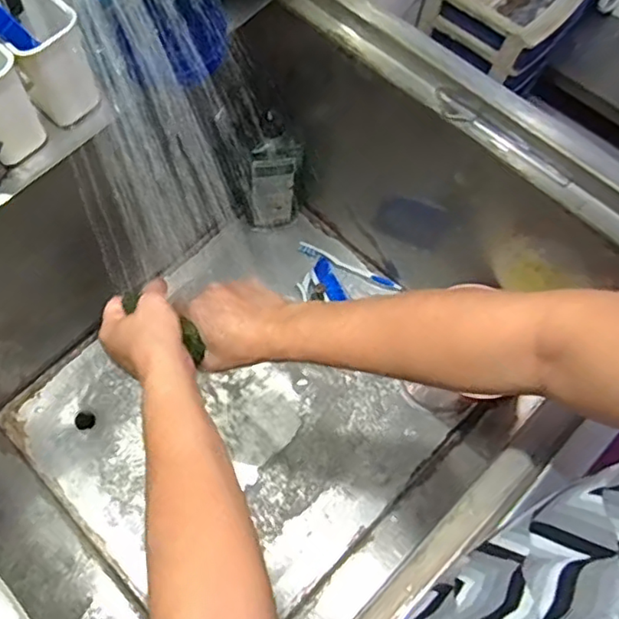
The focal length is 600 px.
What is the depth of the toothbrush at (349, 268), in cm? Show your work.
Edges: (299, 246), (401, 289)
Physical size across the view: about 18.3 cm
Size in pixels = sqrt((401 - 299)^2 + (289 - 246)^2) = 111 px
Depth = focal length * physical size / size in pixels = 600 * 18.3 / 111 = 98.9 cm
